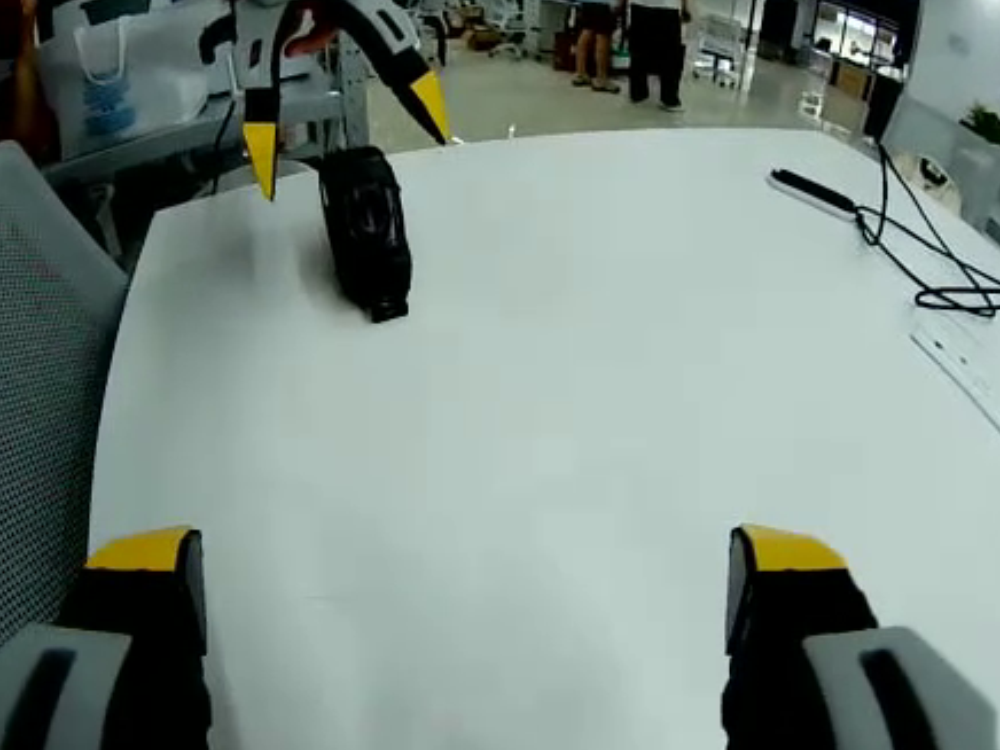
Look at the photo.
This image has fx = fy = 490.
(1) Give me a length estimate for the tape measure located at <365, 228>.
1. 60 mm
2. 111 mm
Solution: 2
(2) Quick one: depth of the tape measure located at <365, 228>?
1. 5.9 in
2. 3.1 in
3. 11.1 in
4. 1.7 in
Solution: 3
